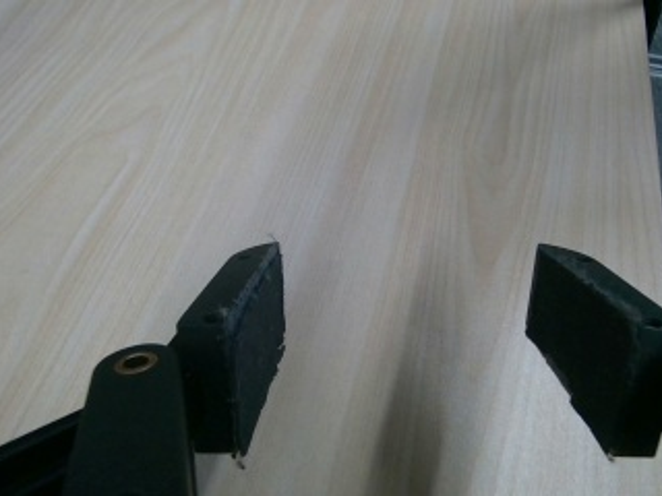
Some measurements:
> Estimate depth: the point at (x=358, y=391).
It's about 15.0 cm away.
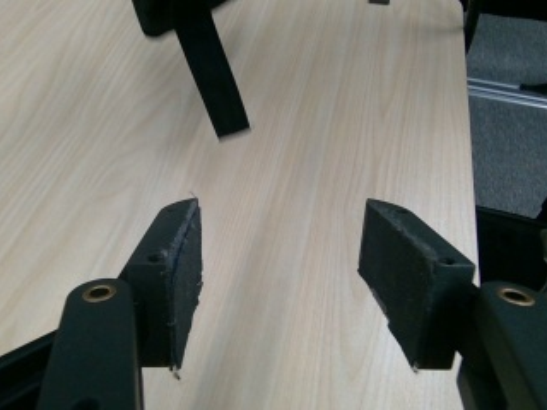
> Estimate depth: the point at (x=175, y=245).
It's about 7.9 cm away.
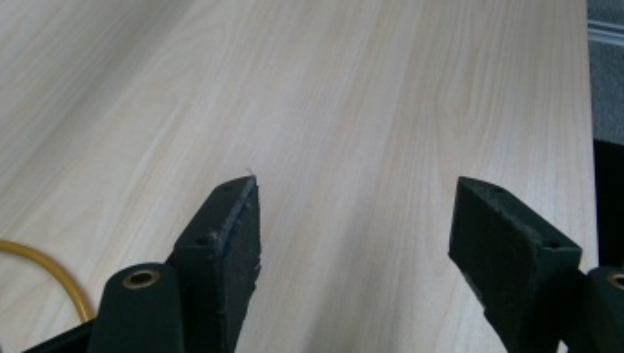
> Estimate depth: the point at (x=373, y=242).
It's about 18.6 cm away.
